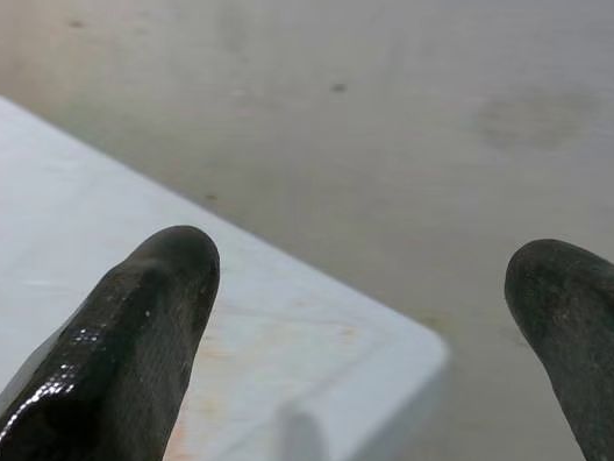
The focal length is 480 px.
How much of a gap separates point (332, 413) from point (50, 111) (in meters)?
0.86

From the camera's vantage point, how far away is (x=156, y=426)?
7.4cm

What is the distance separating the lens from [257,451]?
19.7 cm

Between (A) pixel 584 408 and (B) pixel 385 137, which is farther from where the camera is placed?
(B) pixel 385 137

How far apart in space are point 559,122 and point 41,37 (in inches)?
34.83

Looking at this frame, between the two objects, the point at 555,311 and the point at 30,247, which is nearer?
the point at 555,311

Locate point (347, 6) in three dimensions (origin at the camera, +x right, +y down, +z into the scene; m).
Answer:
(0.034, -0.189, 0.390)

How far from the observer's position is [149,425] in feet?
0.23

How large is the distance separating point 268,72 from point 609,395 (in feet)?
1.48

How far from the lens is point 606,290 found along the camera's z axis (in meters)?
0.07

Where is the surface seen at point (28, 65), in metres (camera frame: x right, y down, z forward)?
(-0.506, -0.300, 0.875)

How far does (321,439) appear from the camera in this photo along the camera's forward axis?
204 mm

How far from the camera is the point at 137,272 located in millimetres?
76

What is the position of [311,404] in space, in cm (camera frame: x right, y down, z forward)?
(0.2, 8.0, 22.1)

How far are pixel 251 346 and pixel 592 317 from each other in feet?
0.66

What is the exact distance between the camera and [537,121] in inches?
12.17

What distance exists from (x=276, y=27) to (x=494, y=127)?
0.778 ft

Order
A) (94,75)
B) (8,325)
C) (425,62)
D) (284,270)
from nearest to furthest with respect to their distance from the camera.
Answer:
(8,325) < (284,270) < (425,62) < (94,75)

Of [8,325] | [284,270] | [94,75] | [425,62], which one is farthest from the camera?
[94,75]

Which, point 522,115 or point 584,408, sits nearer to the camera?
point 584,408

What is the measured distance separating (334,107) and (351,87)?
27mm

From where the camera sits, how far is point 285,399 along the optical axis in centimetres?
22.2

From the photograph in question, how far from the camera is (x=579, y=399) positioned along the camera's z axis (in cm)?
7.6
